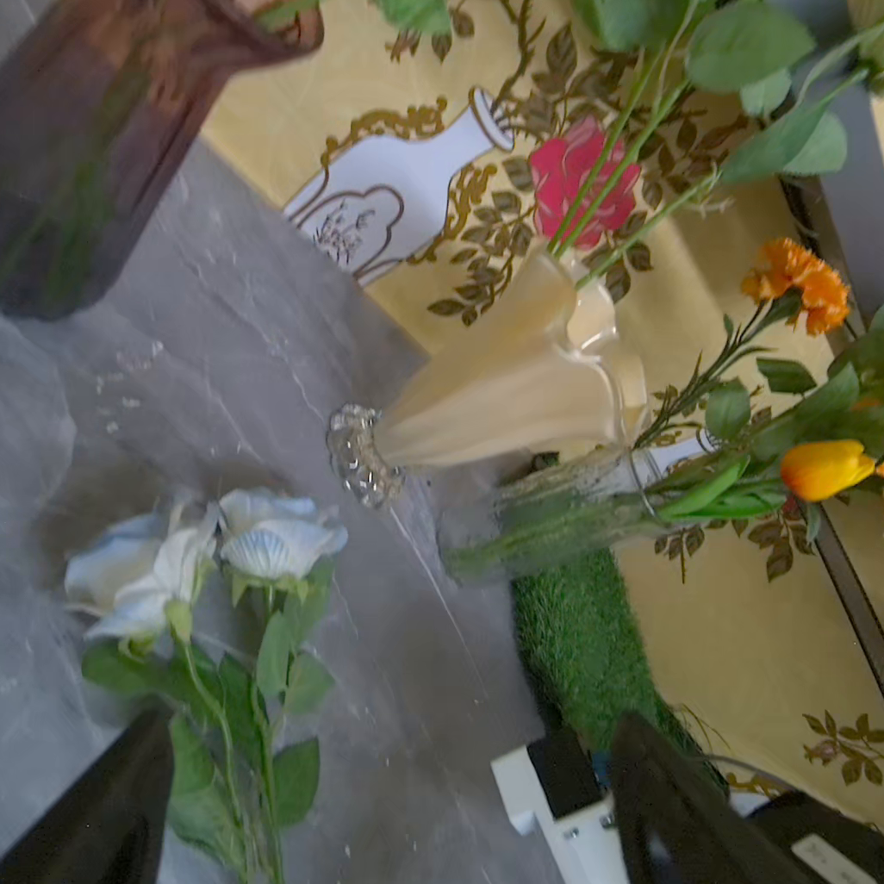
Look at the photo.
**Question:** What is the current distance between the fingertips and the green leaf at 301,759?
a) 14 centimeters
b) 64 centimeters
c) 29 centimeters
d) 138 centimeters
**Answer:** c)

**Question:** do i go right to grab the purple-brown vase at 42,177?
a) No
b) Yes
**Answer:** a)

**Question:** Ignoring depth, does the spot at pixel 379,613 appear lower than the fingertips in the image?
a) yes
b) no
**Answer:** b)

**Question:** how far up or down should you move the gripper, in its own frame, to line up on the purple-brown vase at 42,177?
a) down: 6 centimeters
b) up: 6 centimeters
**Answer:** b)

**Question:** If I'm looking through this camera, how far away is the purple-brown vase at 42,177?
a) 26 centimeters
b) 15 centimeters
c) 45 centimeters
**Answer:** a)

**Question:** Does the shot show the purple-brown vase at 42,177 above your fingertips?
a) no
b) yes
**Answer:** b)

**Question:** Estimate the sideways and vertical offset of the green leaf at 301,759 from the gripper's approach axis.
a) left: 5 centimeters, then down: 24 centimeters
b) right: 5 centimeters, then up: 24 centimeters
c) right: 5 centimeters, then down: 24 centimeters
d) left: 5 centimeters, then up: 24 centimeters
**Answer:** a)

